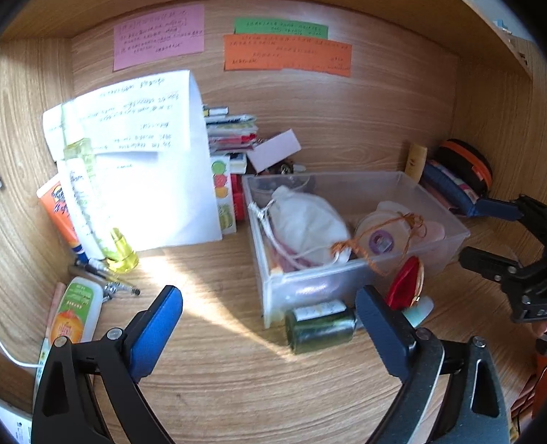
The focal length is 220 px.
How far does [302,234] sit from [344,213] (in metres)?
0.180

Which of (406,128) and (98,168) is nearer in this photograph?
(98,168)

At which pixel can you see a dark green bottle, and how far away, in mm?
(318, 328), 158 mm

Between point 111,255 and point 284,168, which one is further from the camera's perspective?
point 284,168

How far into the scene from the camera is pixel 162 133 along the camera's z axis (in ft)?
0.523

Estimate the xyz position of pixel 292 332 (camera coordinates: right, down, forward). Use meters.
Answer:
(0.015, 0.087, 0.160)

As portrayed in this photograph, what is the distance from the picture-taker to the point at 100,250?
0.784 ft

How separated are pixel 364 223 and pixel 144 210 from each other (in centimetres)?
25.8

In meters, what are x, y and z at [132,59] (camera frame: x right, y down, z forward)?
(-0.211, -0.247, 0.216)

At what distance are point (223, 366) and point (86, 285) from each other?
0.180 metres

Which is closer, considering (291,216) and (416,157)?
(291,216)

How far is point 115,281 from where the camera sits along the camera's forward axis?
0.218 meters

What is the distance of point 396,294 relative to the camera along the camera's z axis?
6.51 inches

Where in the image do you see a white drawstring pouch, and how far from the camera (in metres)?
(305,223), 0.189 metres

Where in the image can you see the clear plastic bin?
[356, 277]

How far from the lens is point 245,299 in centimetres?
22.2

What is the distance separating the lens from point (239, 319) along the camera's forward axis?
0.664 feet

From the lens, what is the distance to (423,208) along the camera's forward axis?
0.275 meters

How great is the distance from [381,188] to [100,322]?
1.411 feet

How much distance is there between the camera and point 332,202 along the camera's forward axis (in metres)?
0.325
